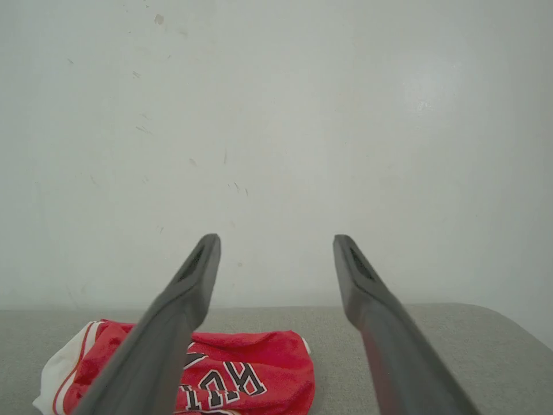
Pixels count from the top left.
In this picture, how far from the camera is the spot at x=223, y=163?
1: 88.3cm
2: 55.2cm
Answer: 2
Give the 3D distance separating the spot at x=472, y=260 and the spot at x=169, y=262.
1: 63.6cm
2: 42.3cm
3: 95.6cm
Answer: 1
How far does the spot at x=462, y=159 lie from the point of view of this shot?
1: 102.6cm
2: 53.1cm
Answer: 2
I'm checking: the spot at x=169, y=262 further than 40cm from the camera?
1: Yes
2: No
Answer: 1
